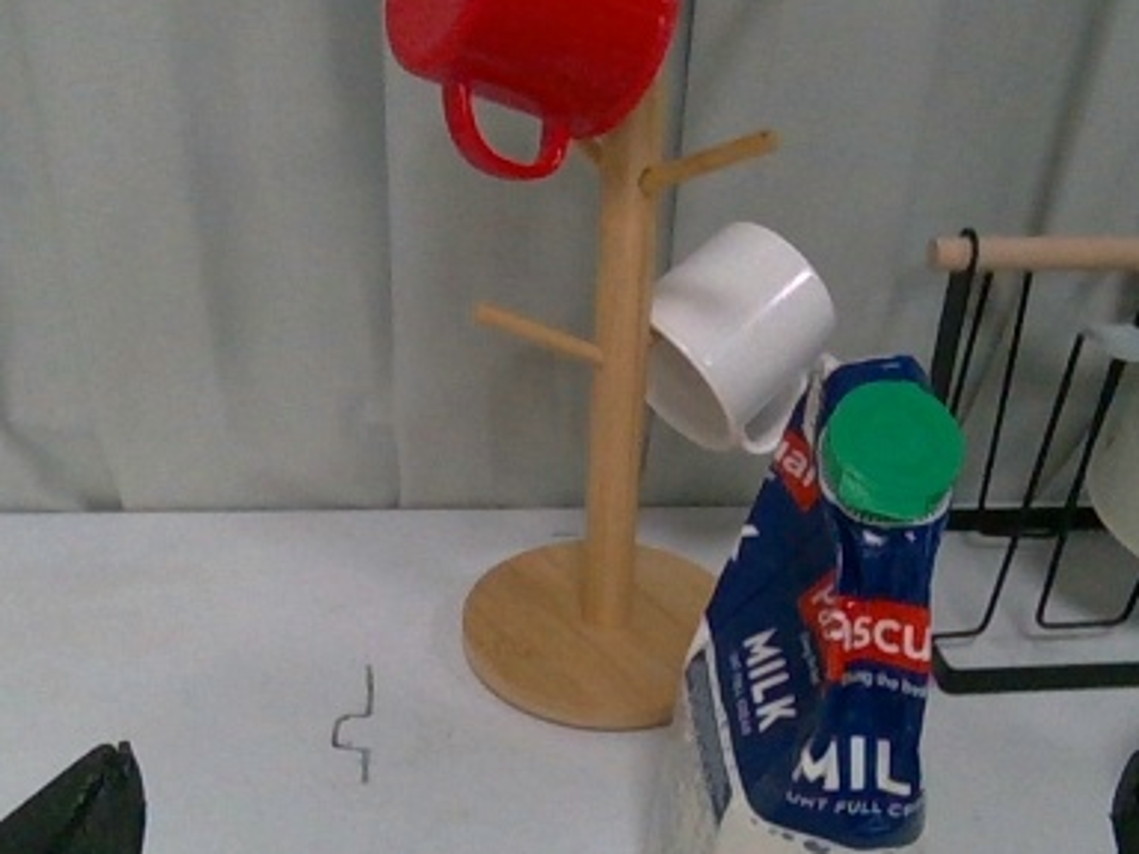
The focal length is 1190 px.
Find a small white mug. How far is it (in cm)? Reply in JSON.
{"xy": [740, 312], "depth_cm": 44.6}
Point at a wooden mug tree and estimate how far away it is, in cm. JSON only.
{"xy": [579, 624], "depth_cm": 51.6}
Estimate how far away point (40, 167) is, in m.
0.494
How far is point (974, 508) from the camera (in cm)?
59.9
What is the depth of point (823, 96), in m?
0.477
